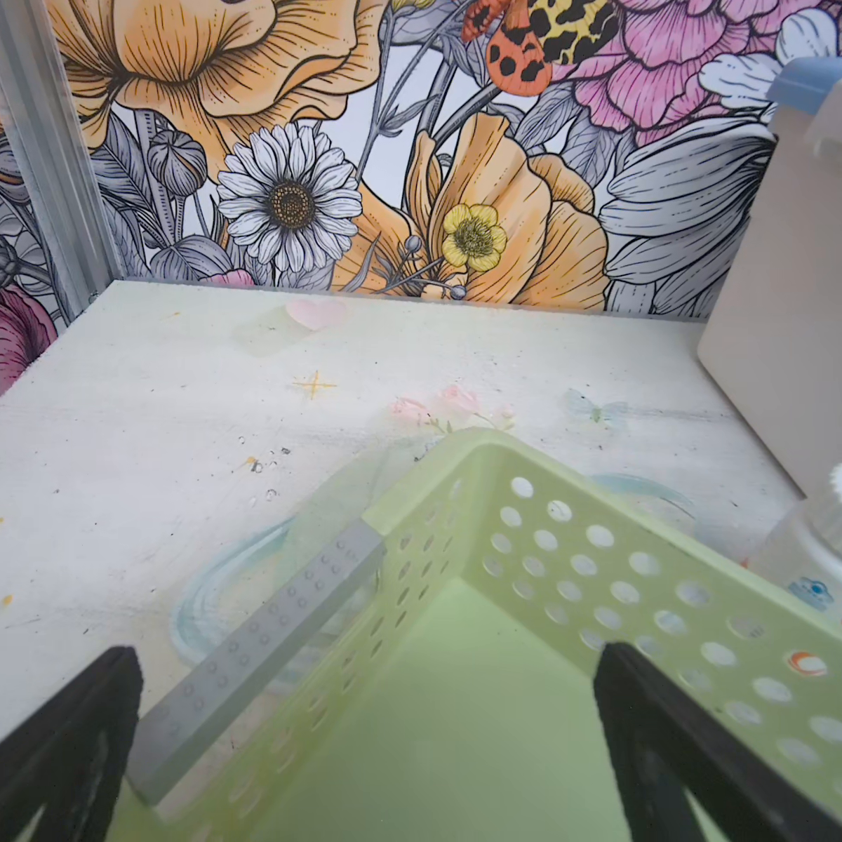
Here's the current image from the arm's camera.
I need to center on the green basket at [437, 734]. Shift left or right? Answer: Looks like right.
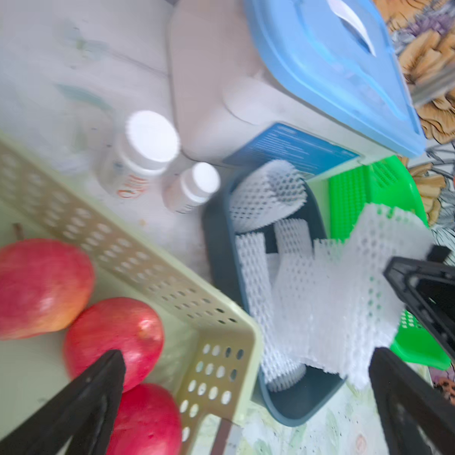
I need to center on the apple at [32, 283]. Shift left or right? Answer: Looks like left.
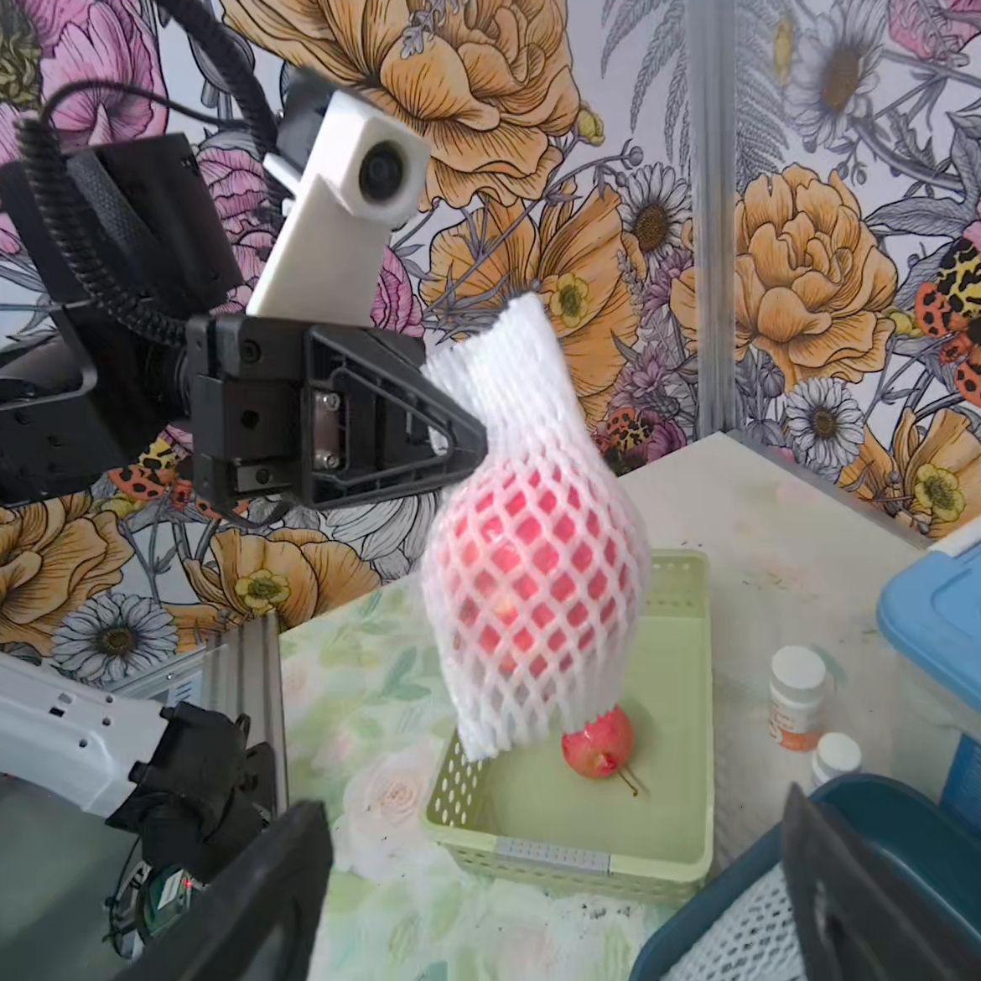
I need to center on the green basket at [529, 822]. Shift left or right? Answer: Looks like left.
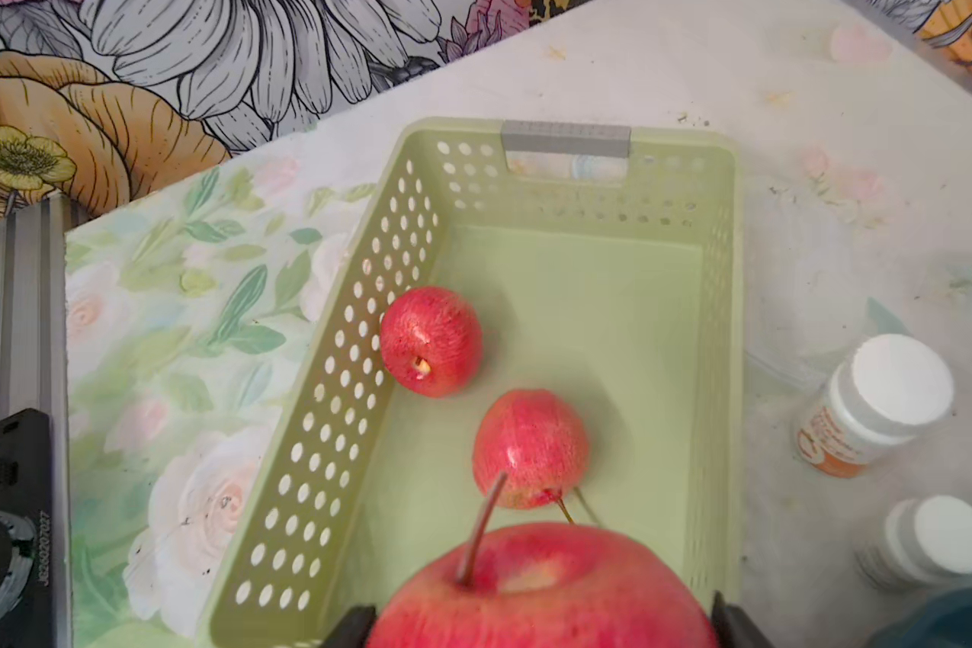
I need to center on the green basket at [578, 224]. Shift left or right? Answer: Looks like right.
